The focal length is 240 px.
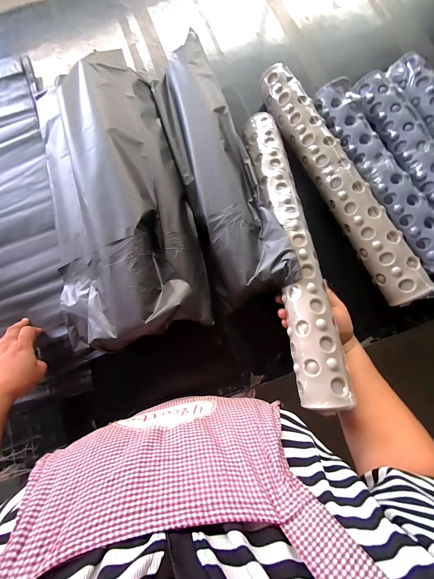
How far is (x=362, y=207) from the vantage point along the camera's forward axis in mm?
464

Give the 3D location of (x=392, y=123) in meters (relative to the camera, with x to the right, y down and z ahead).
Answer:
(0.370, -0.349, 0.515)

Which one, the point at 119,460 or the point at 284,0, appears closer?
the point at 119,460

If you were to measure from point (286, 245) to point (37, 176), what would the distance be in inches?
23.57

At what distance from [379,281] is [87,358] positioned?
58.7cm

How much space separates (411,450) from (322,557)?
25.2cm

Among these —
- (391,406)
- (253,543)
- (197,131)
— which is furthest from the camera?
(197,131)

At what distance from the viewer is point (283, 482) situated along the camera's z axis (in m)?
0.213

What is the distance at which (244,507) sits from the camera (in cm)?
19.3

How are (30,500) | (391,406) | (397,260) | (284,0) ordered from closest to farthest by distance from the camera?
(30,500) → (391,406) → (397,260) → (284,0)

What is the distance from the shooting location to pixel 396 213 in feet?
1.567

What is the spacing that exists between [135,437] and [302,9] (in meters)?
1.082

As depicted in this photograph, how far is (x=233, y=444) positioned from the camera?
0.820 ft

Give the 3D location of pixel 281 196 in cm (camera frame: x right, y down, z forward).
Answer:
(11.8, -16.9, 44.6)

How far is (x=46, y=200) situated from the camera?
1.874 feet

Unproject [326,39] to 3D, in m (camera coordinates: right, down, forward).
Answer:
(0.294, -0.668, 0.653)

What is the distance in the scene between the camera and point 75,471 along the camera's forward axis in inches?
9.01

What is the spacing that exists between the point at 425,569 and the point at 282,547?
0.092 metres

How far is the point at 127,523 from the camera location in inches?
7.23

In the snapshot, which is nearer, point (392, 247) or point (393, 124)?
point (392, 247)

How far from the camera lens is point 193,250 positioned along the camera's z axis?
0.480 m

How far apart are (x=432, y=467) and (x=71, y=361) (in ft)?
1.967

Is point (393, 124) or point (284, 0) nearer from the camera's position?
point (393, 124)
